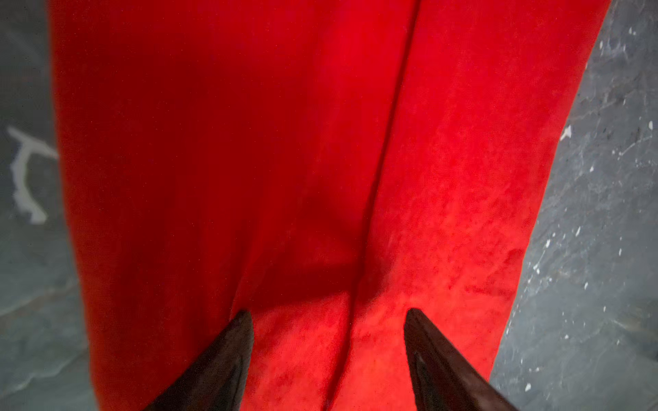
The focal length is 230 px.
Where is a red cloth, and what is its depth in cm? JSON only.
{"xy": [227, 109], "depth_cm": 7.9}
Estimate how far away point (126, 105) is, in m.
0.07
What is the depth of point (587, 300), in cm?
21.2
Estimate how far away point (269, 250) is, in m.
0.09
